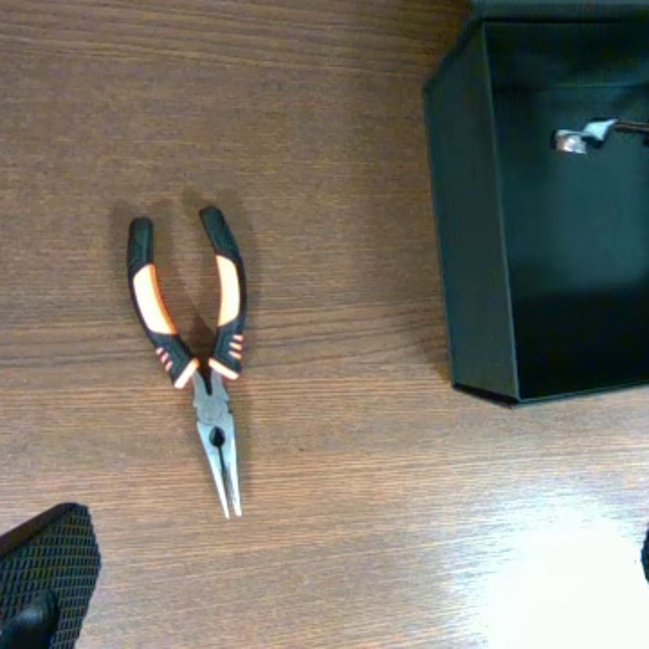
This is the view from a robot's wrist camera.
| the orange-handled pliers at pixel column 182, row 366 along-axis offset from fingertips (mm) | 190 |
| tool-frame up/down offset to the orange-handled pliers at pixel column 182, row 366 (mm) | down by 79 |
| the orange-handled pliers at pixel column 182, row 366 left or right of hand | left |
